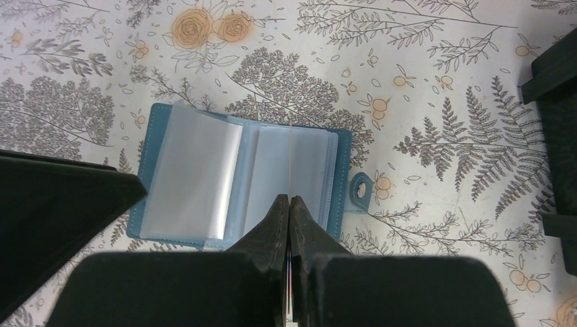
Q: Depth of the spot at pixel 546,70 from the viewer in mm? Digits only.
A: 181
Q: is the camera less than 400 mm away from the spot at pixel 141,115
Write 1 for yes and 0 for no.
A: 1
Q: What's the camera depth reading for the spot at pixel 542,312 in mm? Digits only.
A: 189
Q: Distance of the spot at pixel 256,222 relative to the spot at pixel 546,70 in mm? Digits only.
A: 213
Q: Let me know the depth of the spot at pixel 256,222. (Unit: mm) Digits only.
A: 221
